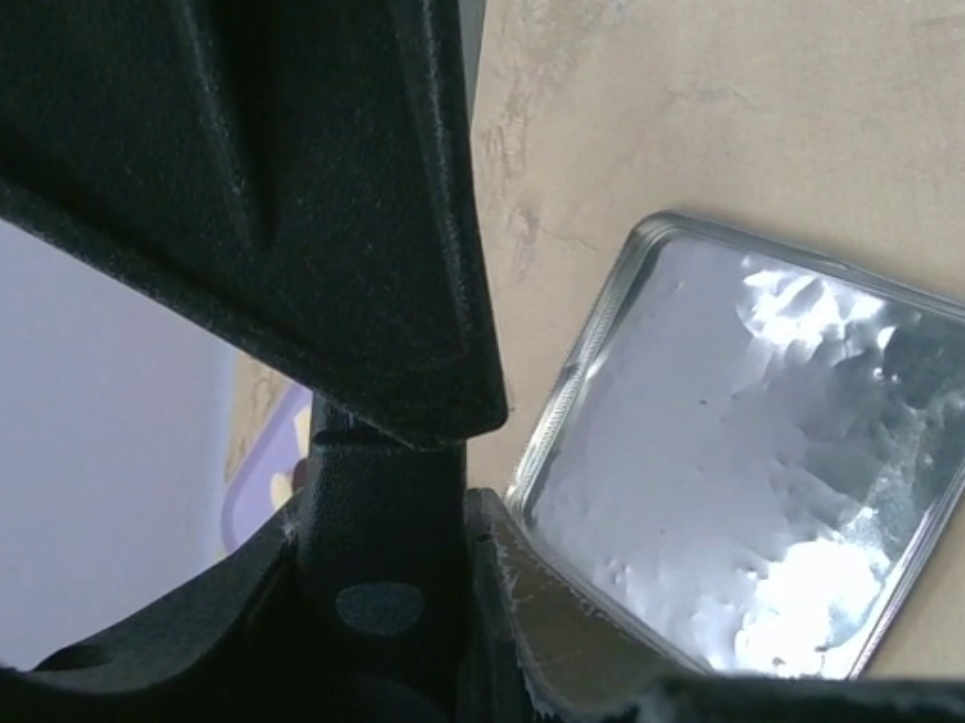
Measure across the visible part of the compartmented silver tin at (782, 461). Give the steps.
True size ≈ 18.6 cm
Opposite edges: (570, 355), (935, 538)
Size in pixels = sqrt((935 - 570)^2 + (538 - 355)^2) = 408 px
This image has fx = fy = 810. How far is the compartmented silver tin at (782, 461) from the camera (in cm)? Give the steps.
Distance = focal length * true size / size in pixels = 810 * 18.6 / 408 = 36.9 cm
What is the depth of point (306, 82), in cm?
8.0
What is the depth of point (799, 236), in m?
0.35
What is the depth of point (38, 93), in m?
0.07
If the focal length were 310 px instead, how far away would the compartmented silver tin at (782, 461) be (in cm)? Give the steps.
Distance = focal length * true size / size in pixels = 310 * 18.6 / 408 = 14.1 cm
